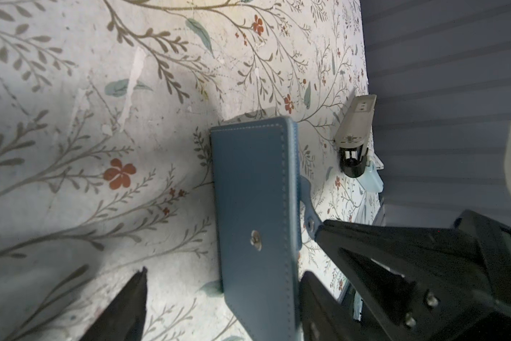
* **the card holder located at (253, 193) forward offset from fingertips along the gripper's pointing direction (m):** 0.031
* **the metal snap located at (256, 241) depth (m):** 0.116
* **the card holder located at (253, 193) left or right of hand:** right
* **sideways offset of the metal snap located at (256, 241) from fingertips (m):** right 0.017
* **Own-frame vertical end effector shift toward the card holder located at (253, 193):** up
